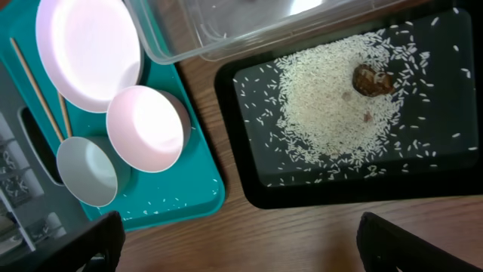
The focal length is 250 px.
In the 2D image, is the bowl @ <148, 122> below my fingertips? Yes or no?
No
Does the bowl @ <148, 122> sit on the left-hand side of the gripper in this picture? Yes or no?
Yes
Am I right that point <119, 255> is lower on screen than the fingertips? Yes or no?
Yes
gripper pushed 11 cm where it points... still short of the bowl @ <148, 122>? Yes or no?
Yes
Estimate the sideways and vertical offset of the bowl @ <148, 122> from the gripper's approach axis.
Left by 13.6 cm, down by 6.1 cm
